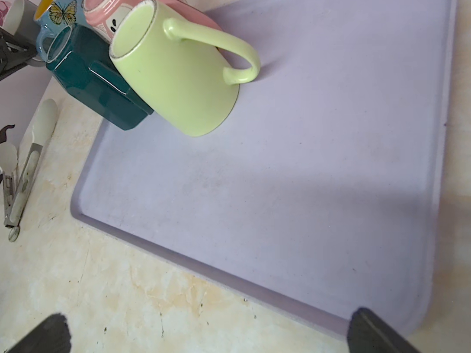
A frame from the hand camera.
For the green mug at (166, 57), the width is 0.08 meters.
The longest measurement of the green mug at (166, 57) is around 0.12 meters.
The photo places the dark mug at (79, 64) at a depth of 0.31 meters.
